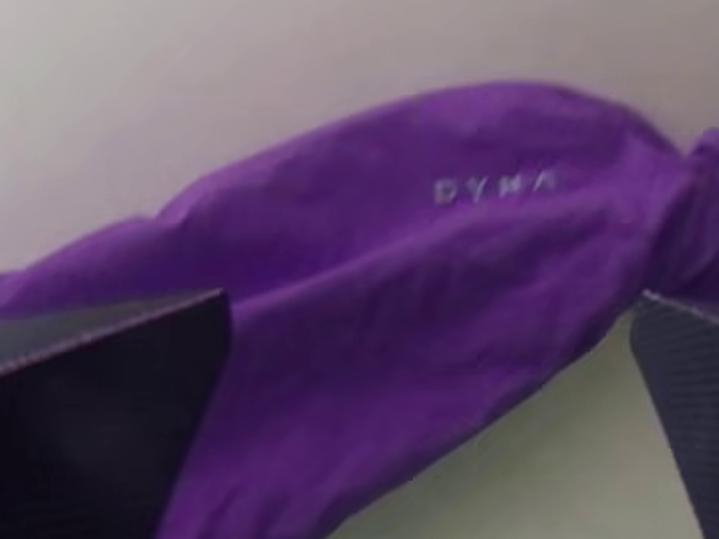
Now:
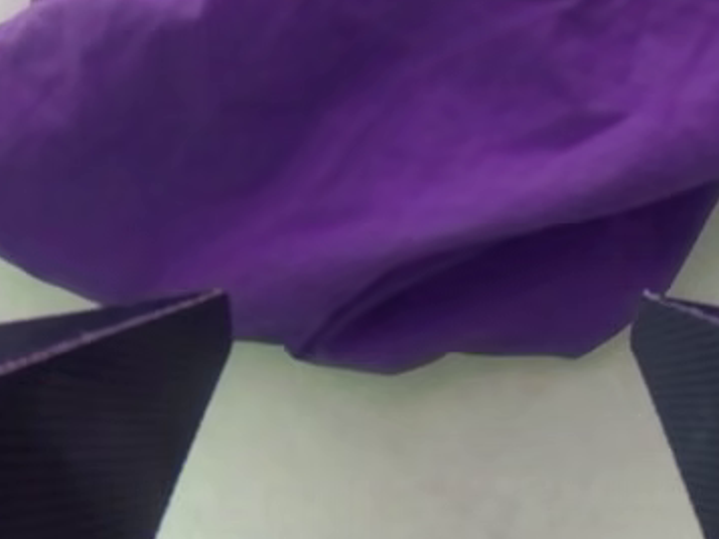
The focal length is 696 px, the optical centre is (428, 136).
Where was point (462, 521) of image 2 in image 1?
out of view
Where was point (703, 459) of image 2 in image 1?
on the gripper
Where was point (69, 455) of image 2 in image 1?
on the gripper
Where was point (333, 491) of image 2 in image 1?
out of view
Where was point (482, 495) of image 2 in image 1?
out of view
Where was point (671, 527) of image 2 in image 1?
out of view
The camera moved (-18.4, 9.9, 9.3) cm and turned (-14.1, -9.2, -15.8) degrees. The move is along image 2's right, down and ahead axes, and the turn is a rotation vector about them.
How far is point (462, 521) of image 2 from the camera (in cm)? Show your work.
In image 1: out of view, so can't triangulate
Depth ≈ 21.9 cm
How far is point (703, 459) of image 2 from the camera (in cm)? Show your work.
In image 1: it moves with the camera, so can't triangulate
Depth ≈ 8.5 cm
